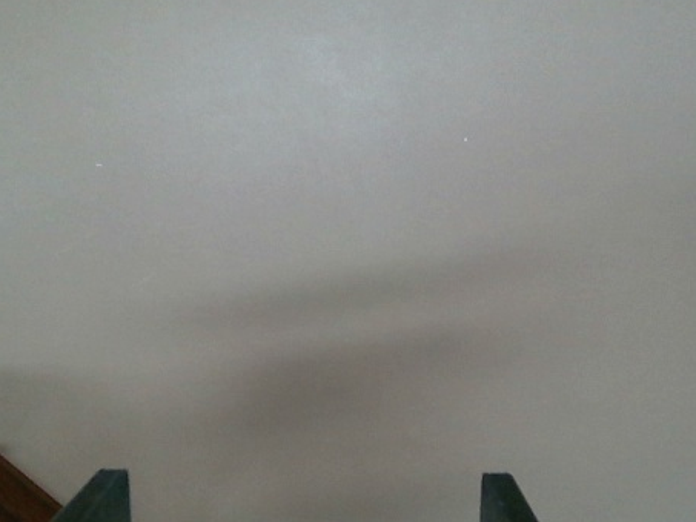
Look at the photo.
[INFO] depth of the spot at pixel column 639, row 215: 56.0 centimetres
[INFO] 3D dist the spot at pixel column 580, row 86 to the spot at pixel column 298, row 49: 25.4 centimetres
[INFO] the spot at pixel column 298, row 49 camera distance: 52.6 centimetres
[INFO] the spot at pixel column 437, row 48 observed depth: 52.7 centimetres
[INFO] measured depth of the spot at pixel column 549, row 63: 53.0 centimetres
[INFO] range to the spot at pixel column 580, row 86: 53.5 centimetres
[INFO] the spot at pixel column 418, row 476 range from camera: 60.9 centimetres
